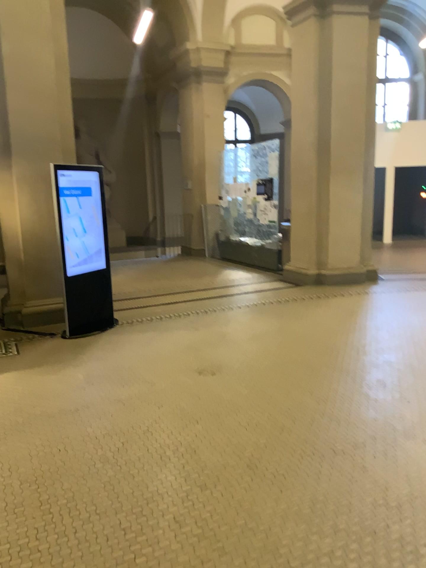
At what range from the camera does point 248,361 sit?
416 cm

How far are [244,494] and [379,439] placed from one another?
986mm

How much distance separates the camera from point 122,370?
4.04 m

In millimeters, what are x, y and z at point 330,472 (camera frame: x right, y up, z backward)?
(633, -1040, -2504)

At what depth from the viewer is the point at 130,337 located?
4.96 m

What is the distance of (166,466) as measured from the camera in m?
2.61

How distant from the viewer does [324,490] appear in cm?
236

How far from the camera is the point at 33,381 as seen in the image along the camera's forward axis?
3.84 m

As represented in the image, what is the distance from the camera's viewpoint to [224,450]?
2.74 meters

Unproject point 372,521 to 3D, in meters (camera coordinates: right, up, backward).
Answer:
(0.73, -1.11, -2.13)

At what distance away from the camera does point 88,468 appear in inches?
102

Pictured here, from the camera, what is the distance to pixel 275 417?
312cm

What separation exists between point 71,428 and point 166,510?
107cm

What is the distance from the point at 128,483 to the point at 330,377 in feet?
6.34

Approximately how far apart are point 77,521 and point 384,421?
195 cm

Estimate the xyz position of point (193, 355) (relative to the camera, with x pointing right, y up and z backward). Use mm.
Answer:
(-178, -720, -4371)
